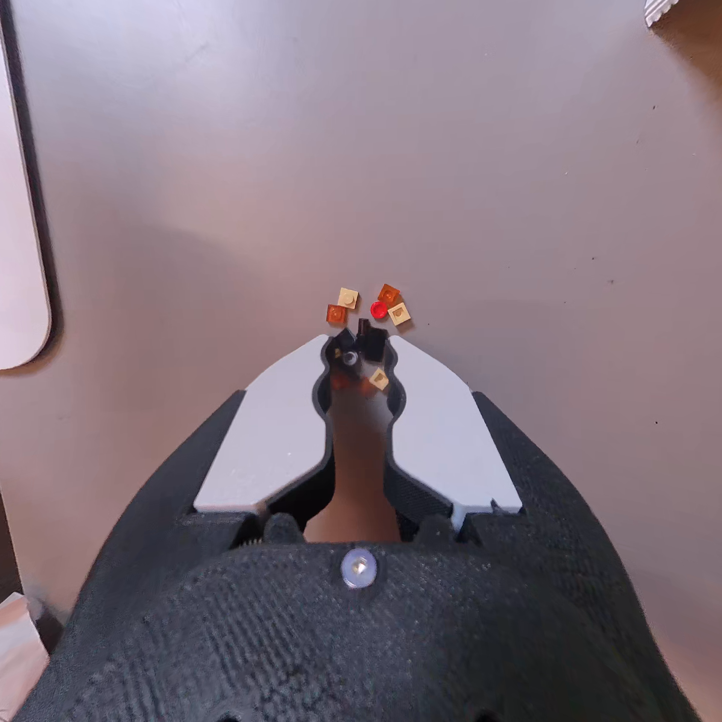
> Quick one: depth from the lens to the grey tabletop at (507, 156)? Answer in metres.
0.129 metres
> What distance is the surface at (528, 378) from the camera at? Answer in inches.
6.0 inches
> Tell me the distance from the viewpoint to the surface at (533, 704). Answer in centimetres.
3.7 centimetres
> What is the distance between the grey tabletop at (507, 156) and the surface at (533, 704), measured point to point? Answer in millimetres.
164 millimetres
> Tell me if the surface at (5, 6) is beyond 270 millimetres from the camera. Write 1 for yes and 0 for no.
0
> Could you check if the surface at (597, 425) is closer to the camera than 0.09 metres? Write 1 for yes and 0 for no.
0
